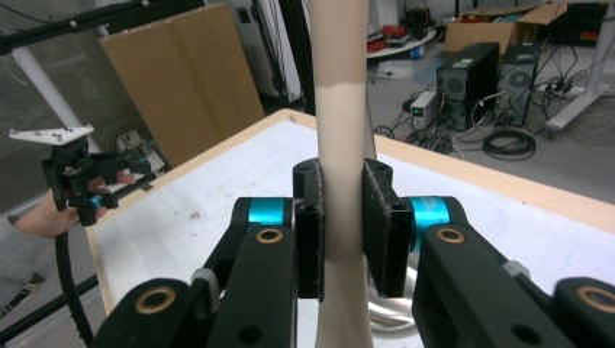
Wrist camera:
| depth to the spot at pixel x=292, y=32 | 1.5 m |
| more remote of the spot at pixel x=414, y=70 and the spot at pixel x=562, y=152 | the spot at pixel x=414, y=70 |
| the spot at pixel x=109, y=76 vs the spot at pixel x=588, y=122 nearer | the spot at pixel x=588, y=122 |
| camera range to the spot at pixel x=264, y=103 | 2.6 m |
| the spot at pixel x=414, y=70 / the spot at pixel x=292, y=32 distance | 1.5 m |
